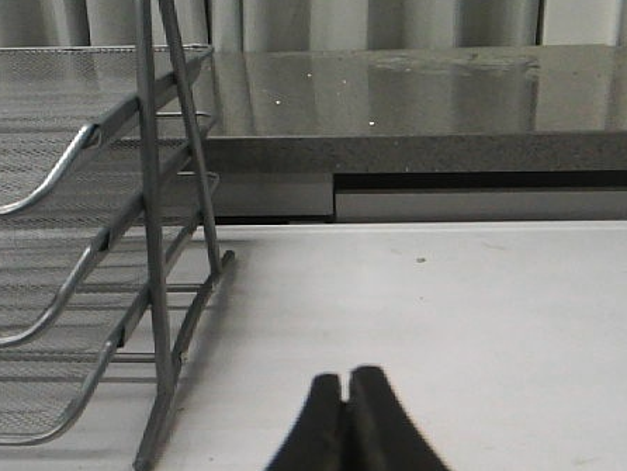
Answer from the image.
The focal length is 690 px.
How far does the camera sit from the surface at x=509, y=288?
22.2 inches or so.
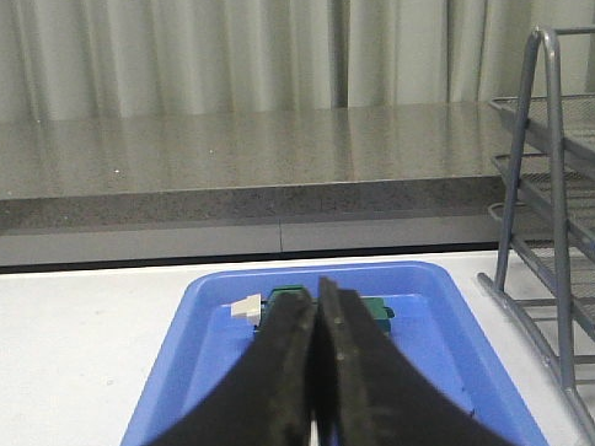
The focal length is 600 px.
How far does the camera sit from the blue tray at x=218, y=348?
21.8 inches or so.
